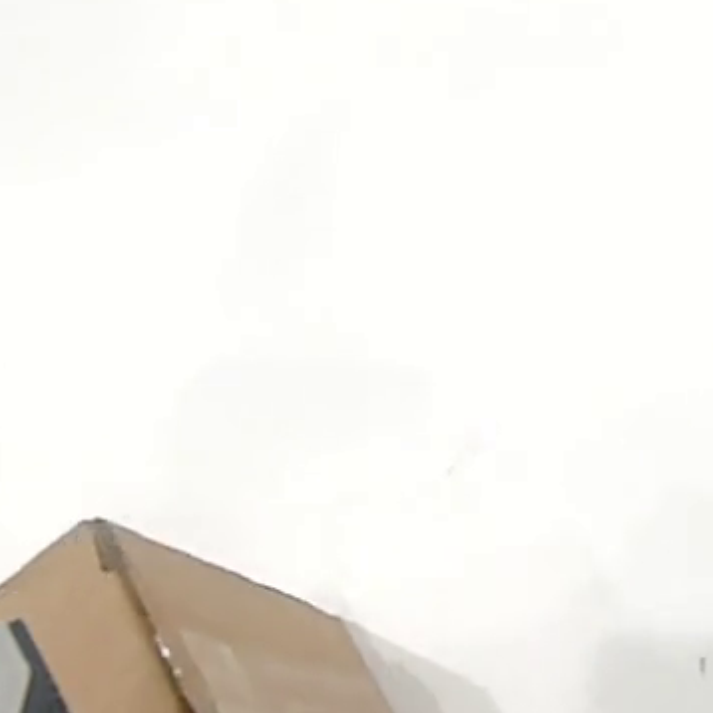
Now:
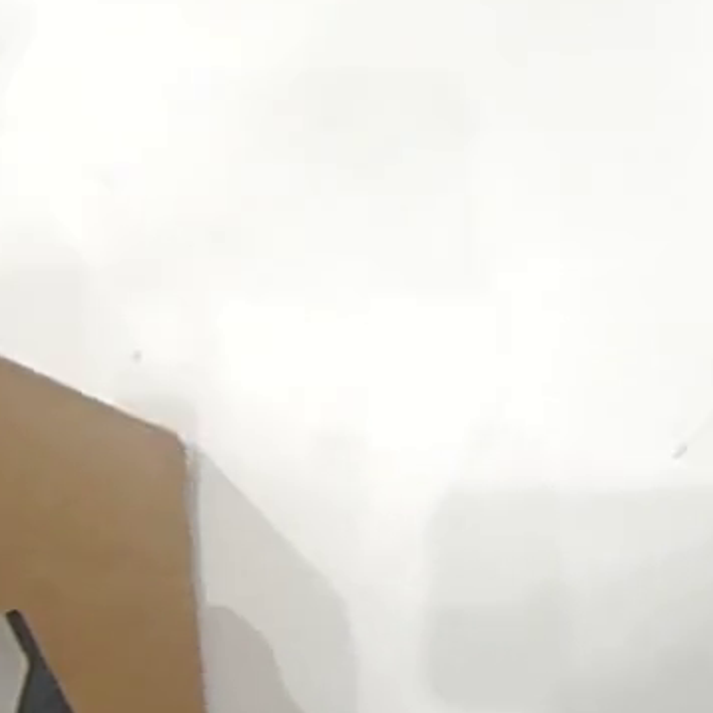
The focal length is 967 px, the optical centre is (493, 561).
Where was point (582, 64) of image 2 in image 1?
[343, 313]
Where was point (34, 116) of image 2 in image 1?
[37, 427]
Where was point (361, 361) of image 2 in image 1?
[254, 511]
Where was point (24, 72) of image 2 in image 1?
[26, 403]
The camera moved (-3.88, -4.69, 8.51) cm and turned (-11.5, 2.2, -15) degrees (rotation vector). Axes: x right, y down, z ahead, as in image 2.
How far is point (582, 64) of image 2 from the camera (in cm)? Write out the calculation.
In image 1: (343, 313)
Lens distortion: small
With the camera's turn undone = (343, 313) rotated by (11.5, -2.2, 15) degrees = (394, 52)
Shift in x = 394 - 582 = -188 px
Pixels from centre = 394 - 493 = -99 px
Depth = (focal length * move right - pixels from centre * move ahead) / shift = (967 * (-3.88) - (-99) * 8.51) / (-188) = (-3751.96 - (-842.49)) / (-188) = -2909.47 / (-188) = 15.5 cm
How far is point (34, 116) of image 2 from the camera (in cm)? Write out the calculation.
In image 1: (37, 427)
Lens distortion: too large to triangulate
Depth ≈ 17.9 cm
